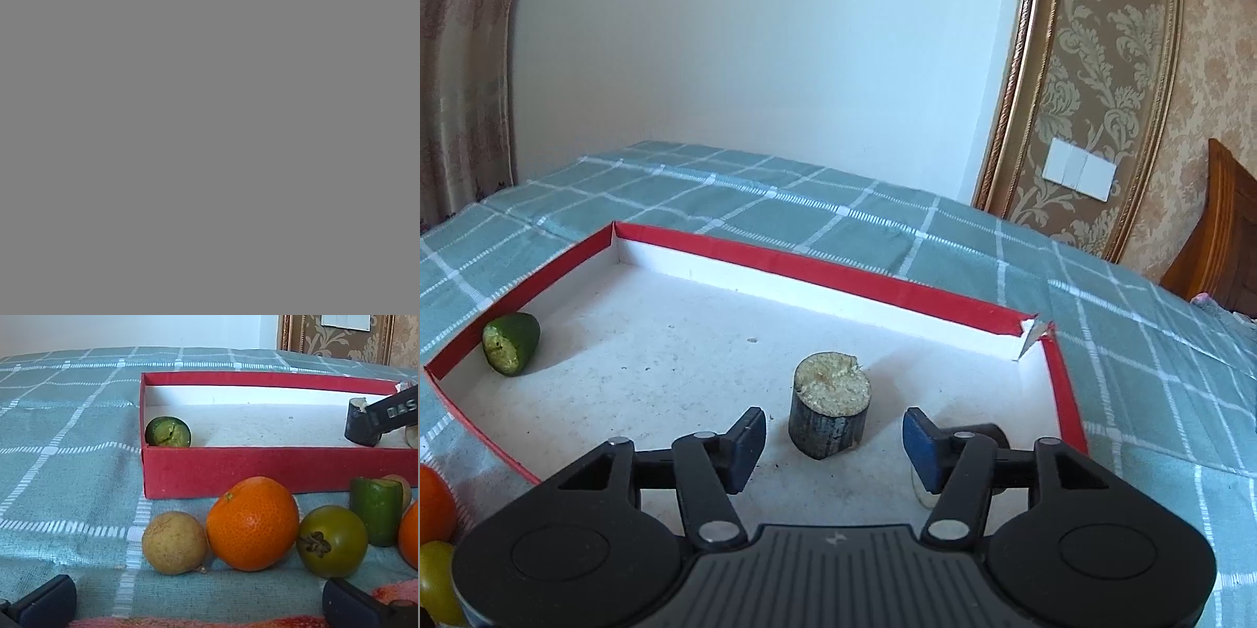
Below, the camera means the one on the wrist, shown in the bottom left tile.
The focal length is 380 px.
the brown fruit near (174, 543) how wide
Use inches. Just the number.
1.1
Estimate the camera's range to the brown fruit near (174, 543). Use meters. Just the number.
0.157
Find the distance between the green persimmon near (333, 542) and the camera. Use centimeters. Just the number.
15.5
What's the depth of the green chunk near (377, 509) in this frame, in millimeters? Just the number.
182
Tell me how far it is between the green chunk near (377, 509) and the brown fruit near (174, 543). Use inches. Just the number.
4.2
